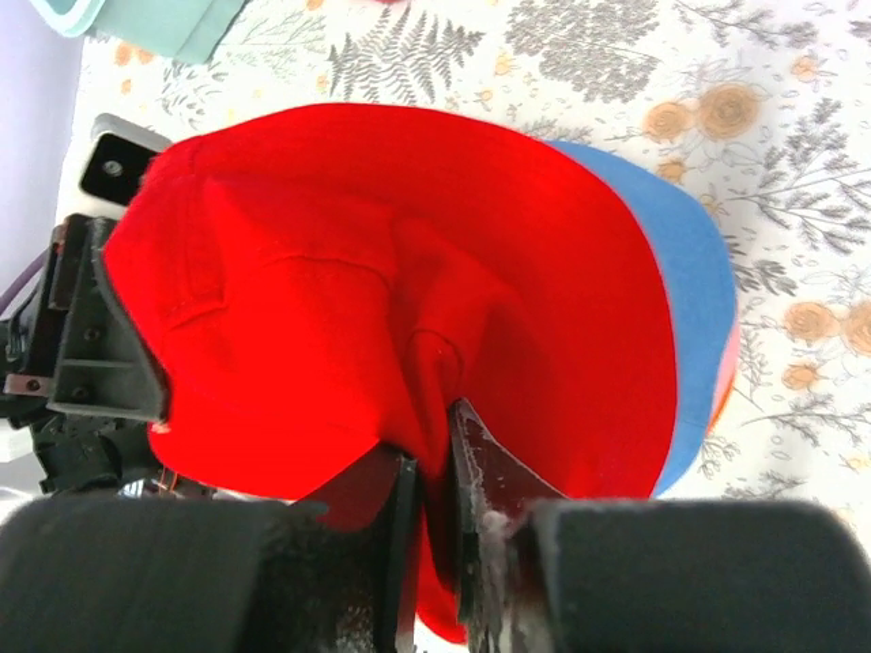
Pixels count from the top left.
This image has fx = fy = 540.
[request] Does the direction the gripper faces take it within 30 mm of the red cloth at (334, 271)?
Options: Yes | No
[reply] No
[request] please estimate depth for the red cloth at (334, 271)
Options: 53 mm | 123 mm | 187 mm | 81 mm
[reply] 123 mm
